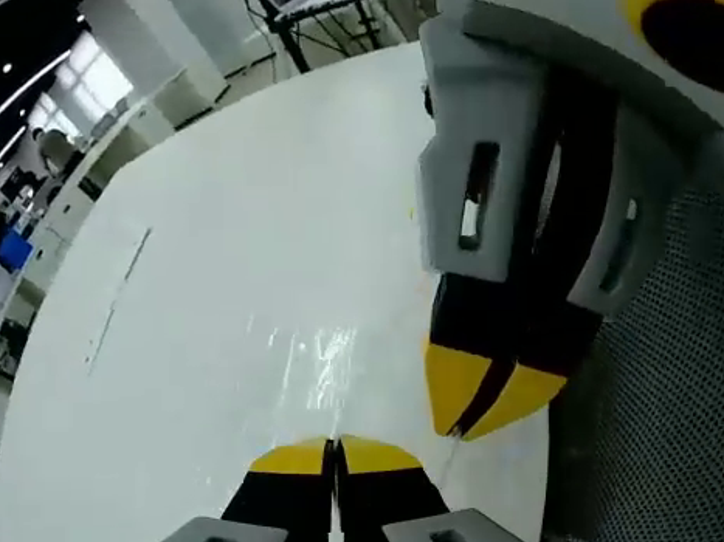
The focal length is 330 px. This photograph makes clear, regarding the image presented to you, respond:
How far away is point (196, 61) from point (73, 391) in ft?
15.623

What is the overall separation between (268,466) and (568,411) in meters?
0.203

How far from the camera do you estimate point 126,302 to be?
0.426 metres

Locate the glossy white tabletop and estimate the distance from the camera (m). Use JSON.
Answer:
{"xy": [225, 285], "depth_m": 0.354}

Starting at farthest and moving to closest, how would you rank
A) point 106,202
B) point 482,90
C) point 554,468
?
1. point 106,202
2. point 554,468
3. point 482,90

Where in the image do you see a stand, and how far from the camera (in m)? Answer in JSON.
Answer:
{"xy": [292, 50], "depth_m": 0.815}

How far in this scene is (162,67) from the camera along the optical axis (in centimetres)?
318.6

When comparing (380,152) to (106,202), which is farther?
(106,202)

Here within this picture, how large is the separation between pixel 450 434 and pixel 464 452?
0.285ft

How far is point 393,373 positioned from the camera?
236 mm

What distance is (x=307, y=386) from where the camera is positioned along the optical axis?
0.253 metres

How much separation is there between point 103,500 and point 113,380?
176 millimetres

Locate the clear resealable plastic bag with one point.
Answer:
[315, 378]

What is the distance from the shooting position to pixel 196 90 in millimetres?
3512

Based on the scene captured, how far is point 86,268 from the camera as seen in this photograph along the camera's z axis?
0.598m

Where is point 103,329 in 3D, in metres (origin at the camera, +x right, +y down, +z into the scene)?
(-0.427, 0.093, 0.417)

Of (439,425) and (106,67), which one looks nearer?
(439,425)

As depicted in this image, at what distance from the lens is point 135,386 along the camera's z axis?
320mm

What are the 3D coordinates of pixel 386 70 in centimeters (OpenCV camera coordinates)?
(5.6, -37.8, 53.8)

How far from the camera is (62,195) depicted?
183.0cm
